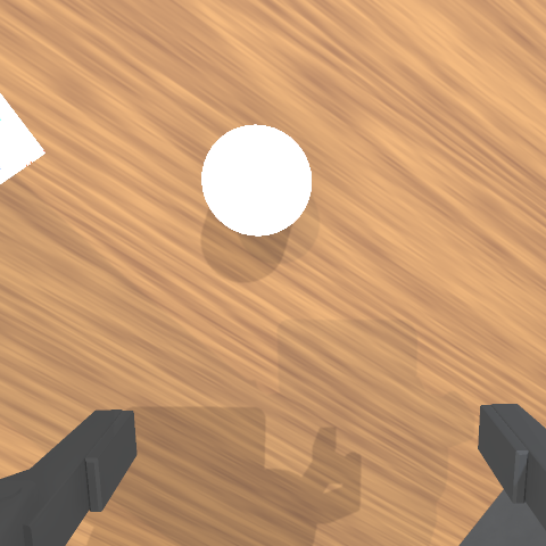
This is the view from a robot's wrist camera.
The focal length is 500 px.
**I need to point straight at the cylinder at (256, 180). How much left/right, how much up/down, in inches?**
0.7 in to the left and 2.0 in up, then it's aligned.

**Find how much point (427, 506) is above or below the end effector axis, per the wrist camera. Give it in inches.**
5.1 in down in the wrist view.

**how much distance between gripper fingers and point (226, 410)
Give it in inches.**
Around 6.6 in to point (226, 410).

